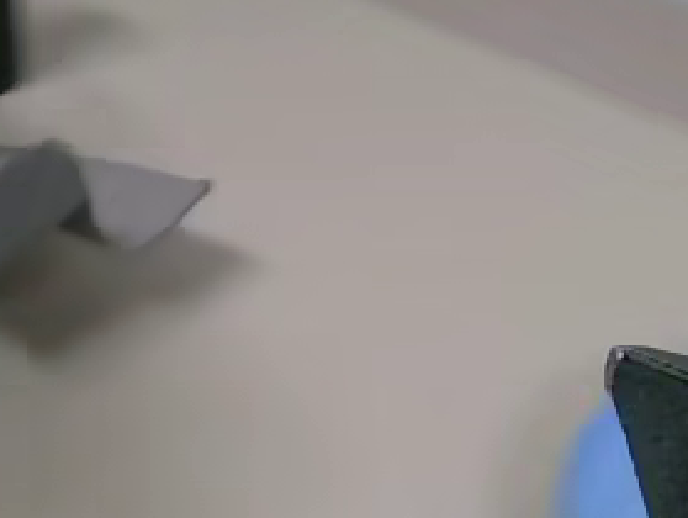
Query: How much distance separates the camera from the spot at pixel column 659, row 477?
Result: 96 mm.
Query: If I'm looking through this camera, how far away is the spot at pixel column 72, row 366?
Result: 326 mm.
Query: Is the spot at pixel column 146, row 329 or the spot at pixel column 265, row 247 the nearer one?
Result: The spot at pixel column 146, row 329.
